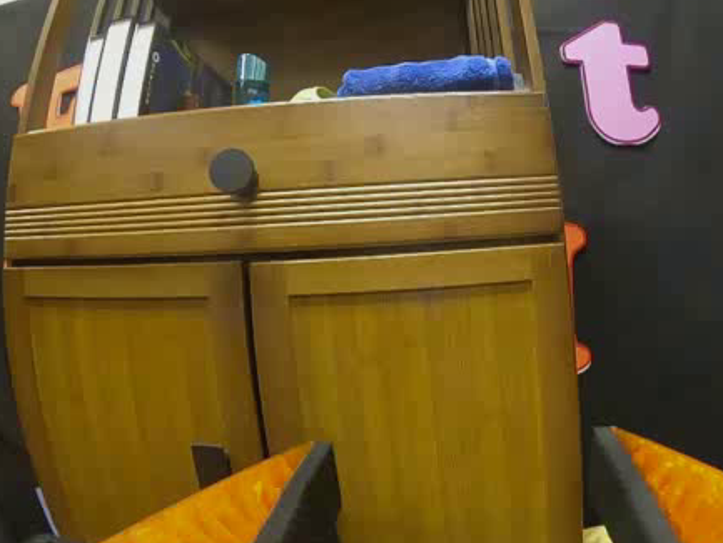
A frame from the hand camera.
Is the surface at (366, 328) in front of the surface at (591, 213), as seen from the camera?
Yep.
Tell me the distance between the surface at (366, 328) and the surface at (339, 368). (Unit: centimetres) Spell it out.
Five centimetres.
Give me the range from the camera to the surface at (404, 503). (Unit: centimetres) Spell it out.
Forty-seven centimetres.
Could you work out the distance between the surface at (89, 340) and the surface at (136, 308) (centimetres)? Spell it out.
Seven centimetres.
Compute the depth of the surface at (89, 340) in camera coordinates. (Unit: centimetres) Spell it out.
Fifty centimetres.
